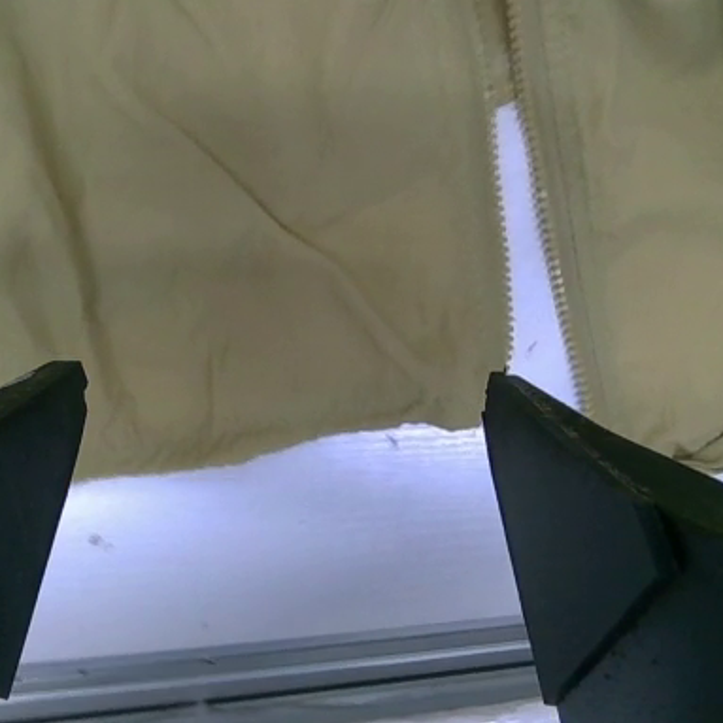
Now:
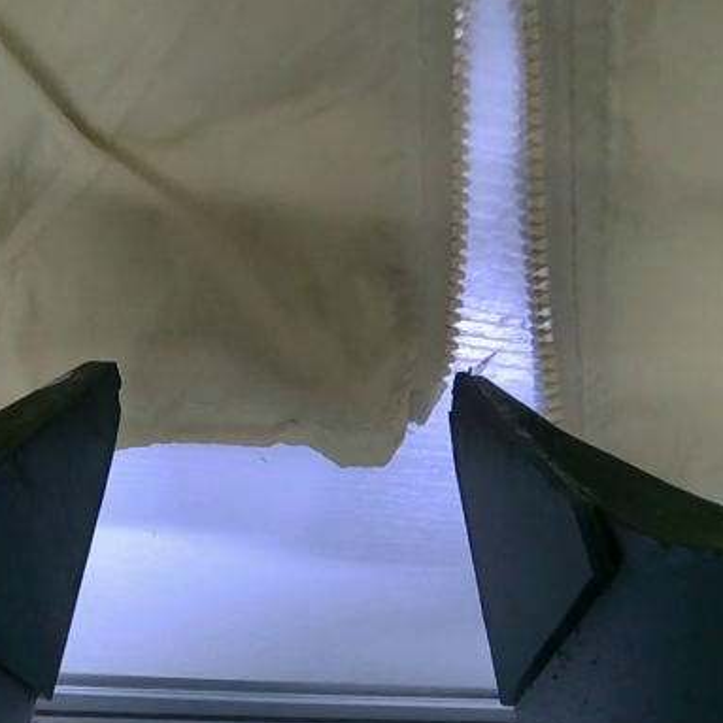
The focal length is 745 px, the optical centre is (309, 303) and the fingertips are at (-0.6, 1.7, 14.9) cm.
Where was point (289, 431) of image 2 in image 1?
[414, 411]
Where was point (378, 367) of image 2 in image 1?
[462, 359]
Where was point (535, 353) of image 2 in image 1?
[562, 338]
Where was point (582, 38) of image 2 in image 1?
[563, 132]
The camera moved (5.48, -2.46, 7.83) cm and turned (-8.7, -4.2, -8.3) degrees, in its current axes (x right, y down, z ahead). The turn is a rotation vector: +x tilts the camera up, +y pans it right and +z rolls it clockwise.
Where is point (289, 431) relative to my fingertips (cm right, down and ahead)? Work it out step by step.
Match in image 1: (414, 411)
Lens distortion: small
Corrected for the turn = (414, 411) rotated by (8.7, 4.2, 8.3) degrees = (460, 316)
Disparity in x = 460 - 289 = 171 px
Pixels from centre = 460 - 309 = 151 px
Depth = (focal length * move right - pixels from centre * move ahead) / disparity = (745 * 5.48 - 151 * 7.83) / 171 = (4082.6 - 1182.33) / 171 = 2900.27 / 171 = 17.0 cm
Right of the camera = (x - centre x) * depth / focal length = (289 - 309) * 17.0 / 745 = -0.5 cm
Down from the camera = (y - centre y) * depth / focal length = (431 - 303) * 17.0 / 745 = 2.9 cm
Offset = (right, down, depth) - fingertips = (-0.5, 2.9, 17.0) - (-0.6, 1.7, 14.9) = (0.1, 1.2, 2.1) cm
Is that point where the fingertips would close? no
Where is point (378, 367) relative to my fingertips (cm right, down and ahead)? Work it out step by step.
Match in image 1: (462, 359)
Lens distortion: small
Corrected for the turn = (462, 359) rotated by (8.7, 4.2, 8.3) degrees = (518, 272)
Disparity in x = 518 - 378 = 140 px
Pixels from centre = 518 - 309 = 209 px
Depth = (focal length * move right - pixels from centre * move ahead) / disparity = (745 * 5.48 - 209 * 7.83) / 140 = (4082.6 - 1636.47) / 140 = 2446.13 / 140 = 17.5 cm
Right of the camera = (x - centre x) * depth / focal length = (378 - 309) * 17.5 / 745 = 1.6 cm
Down from the camera = (y - centre y) * depth / focal length = (367 - 303) * 17.5 / 745 = 1.5 cm
Offset = (right, down, depth) - fingertips = (1.6, 1.5, 17.5) - (-0.6, 1.7, 14.9) = (2.2, -0.2, 2.6) cm
Is that point where the fingertips would close? no
